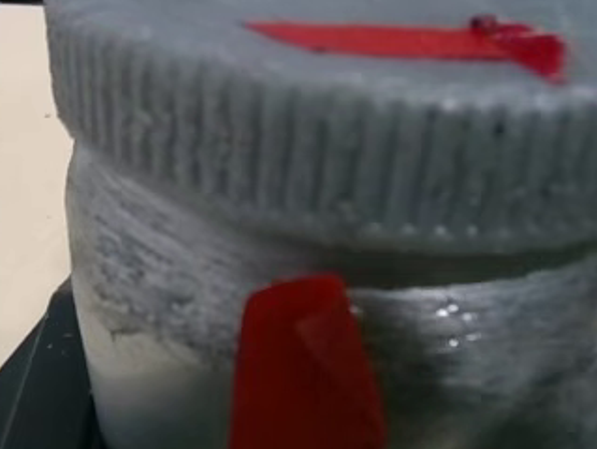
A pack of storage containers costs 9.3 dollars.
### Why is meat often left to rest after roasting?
Resting lets the juices settle back through the meat so fewer run out when it is cut.

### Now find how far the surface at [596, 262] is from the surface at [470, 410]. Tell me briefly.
~0.6 inches

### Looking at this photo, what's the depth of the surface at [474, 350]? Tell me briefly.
Looks like 2.1 inches.

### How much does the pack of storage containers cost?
The pack of storage containers costs 9.3 dollars.

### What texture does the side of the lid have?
The side of the lid is covered in vertical ridges.

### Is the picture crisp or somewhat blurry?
The picture is somewhat blurry, with soft detail.

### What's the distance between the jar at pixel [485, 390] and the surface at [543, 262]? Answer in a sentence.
They're about 0.4 inches apart.

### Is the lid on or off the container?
It is on.

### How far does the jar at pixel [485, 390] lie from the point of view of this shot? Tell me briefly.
2.2 inches, roughly.

